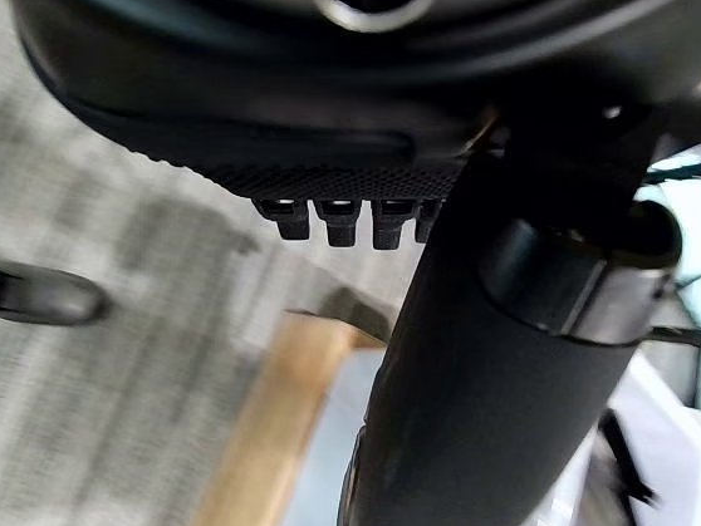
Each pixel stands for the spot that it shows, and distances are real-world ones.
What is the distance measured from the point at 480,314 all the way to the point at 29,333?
563 millimetres

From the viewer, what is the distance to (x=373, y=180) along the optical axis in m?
0.077

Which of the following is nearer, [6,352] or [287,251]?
[6,352]

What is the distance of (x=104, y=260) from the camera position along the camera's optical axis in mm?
492

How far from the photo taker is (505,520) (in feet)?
0.211

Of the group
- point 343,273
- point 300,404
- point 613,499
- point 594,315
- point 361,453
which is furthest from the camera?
point 343,273

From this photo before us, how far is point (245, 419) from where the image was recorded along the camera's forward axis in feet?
1.804

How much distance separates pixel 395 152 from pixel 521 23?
24 millimetres

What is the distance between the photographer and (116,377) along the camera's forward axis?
495 mm

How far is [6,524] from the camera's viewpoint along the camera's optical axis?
437 mm

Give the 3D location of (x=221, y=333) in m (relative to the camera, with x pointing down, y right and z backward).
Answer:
(0.103, -0.186, -0.560)

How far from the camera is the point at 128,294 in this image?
1.652 feet

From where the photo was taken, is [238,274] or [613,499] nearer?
[613,499]

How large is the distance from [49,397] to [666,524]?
728 mm

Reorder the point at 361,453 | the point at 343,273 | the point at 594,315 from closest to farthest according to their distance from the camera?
the point at 594,315, the point at 361,453, the point at 343,273

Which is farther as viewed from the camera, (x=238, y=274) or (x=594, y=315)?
(x=238, y=274)

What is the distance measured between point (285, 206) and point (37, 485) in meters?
0.540

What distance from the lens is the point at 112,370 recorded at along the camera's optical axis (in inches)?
19.43

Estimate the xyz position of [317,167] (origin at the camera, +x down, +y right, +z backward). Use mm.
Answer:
(-18, -6, -73)

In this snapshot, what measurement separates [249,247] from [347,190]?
52.2 centimetres

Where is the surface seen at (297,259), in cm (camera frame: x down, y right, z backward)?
(-0.5, -8.6, -62.3)

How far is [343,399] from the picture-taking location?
0.425m
